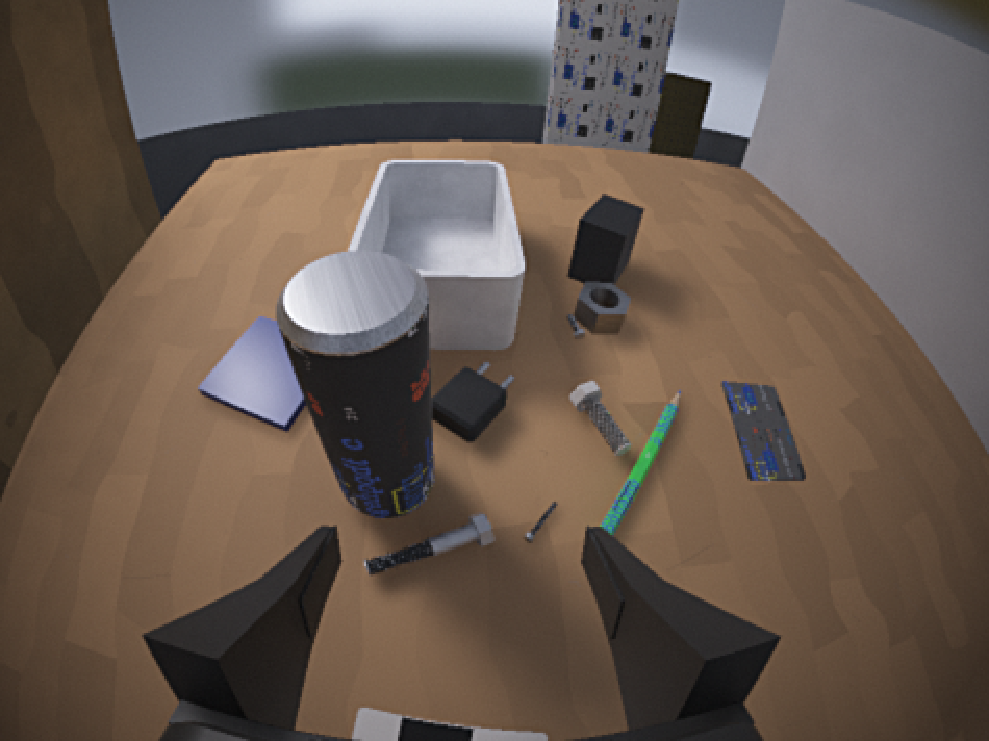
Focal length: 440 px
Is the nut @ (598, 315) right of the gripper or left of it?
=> Right, as far as I can tell.
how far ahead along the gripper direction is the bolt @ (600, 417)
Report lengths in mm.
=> About 156 mm.
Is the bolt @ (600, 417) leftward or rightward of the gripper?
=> I'm going with right.
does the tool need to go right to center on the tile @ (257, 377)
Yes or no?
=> No.
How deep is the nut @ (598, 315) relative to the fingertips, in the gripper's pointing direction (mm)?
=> 223 mm or so.
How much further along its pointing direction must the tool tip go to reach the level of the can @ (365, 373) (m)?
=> That'd be 0.04 m.
